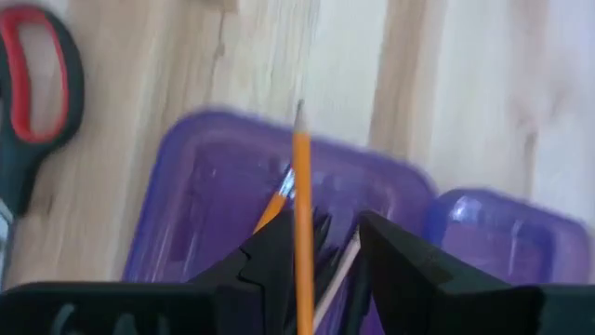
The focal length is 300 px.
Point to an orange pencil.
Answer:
[304, 232]

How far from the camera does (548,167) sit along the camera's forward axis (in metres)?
0.222

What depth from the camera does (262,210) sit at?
0.564 feet

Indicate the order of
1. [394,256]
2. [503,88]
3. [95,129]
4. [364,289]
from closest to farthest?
[394,256]
[95,129]
[364,289]
[503,88]

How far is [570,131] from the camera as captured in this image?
0.228 m

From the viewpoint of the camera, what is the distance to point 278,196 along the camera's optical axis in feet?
0.552

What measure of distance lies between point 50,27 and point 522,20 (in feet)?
0.984

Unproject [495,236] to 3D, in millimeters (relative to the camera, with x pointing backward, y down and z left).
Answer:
(-205, 46, -135)

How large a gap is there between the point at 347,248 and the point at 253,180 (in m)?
0.068

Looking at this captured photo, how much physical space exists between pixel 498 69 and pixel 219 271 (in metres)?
0.241

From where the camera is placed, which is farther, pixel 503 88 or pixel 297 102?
pixel 503 88

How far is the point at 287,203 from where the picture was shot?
0.171 m

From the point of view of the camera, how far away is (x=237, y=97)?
0.567 feet

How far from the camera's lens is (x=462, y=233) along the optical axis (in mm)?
200

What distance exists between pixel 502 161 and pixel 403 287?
0.619 feet

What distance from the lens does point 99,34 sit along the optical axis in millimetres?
158

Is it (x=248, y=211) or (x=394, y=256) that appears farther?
(x=248, y=211)

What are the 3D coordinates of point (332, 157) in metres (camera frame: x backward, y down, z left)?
(-0.183, -0.007, -0.021)
